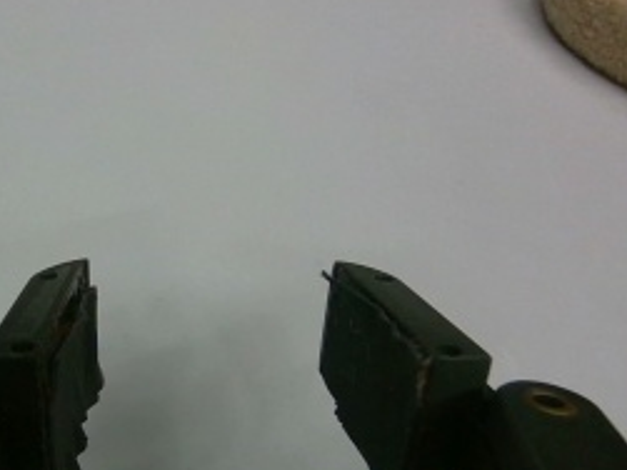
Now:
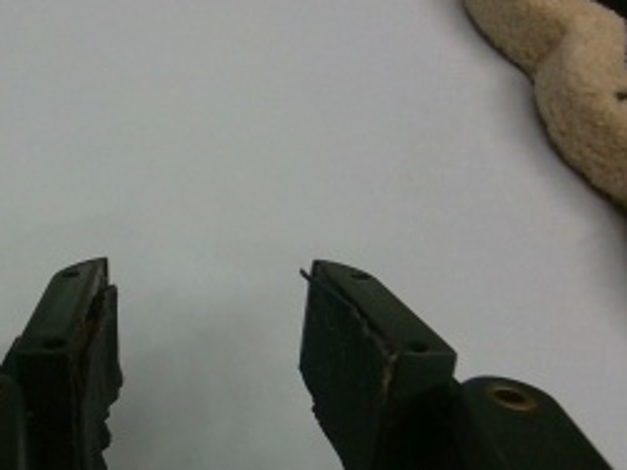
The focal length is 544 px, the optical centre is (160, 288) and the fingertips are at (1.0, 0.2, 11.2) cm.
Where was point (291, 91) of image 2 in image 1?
[334, 93]
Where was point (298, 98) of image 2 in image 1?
[341, 101]
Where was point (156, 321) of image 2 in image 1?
[169, 321]
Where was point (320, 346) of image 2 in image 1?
[343, 349]
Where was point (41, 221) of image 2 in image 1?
[52, 219]
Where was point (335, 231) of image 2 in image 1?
[371, 232]
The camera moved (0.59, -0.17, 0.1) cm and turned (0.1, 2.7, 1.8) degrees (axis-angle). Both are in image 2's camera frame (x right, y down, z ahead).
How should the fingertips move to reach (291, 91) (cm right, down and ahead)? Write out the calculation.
Match in image 1: (334, 93)
Lens distortion: small
With the camera's turn undone = (334, 93) rotated by (-0.1, -2.7, -1.8) degrees = (300, 92)
Disparity in x = 300 - 291 = 9 px, too small to triangulate
Depth ≈ 23.3 cm
Right of the camera = (x - centre x) * depth / focal length = (291 - 160) * 23.3 / 544 = 5.6 cm
Down from the camera = (y - centre y) * depth / focal length = (91 - 288) * 23.3 / 544 = -8.4 cm
From the fingertips = (right, down, depth) - fingertips = (5.6, -8.4, 23.3) - (1.0, 0.2, 11.2) = (4.6, -8.6, 12.1) cm
Between the fingers? no
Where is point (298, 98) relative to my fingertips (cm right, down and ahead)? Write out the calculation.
Match in image 1: (341, 101)
Lens distortion: small
With the camera's turn undone = (341, 101) rotated by (-0.1, -2.7, -1.8) degrees = (307, 100)
Disparity in x = 307 - 298 = 9 px, too small to triangulate
Depth ≈ 23.0 cm
Right of the camera = (x - centre x) * depth / focal length = (298 - 160) * 23.0 / 544 = 5.8 cm
Down from the camera = (y - centre y) * depth / focal length = (98 - 288) * 23.0 / 544 = -8.0 cm
From the fingertips = (right, down, depth) - fingertips = (5.8, -8.0, 23.0) - (1.0, 0.2, 11.2) = (4.8, -8.2, 11.8) cm
Between the fingers? no
